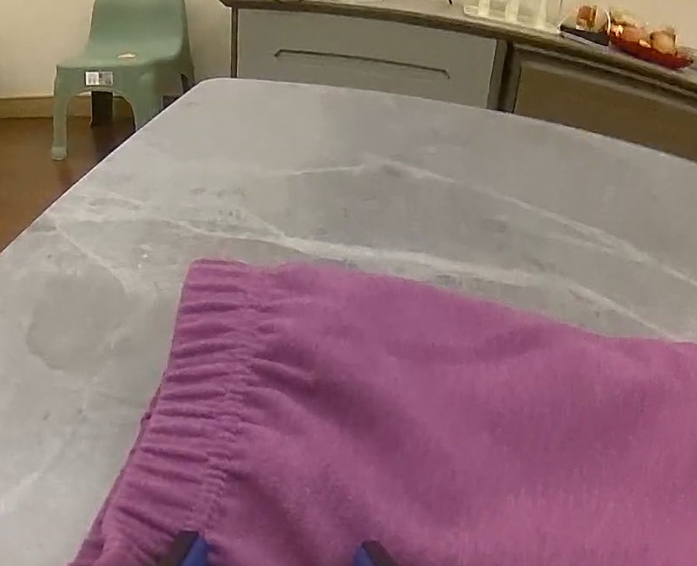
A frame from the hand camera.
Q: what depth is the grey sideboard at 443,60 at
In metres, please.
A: About 1.39m.
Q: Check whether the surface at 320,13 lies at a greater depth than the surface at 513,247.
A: Yes.
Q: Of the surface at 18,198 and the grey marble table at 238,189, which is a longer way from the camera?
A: The surface at 18,198.
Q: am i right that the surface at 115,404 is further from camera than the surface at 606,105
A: No.
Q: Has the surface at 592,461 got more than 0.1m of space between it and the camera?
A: Yes.
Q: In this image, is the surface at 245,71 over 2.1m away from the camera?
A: No.
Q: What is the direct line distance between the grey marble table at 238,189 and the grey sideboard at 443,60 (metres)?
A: About 1.15m.
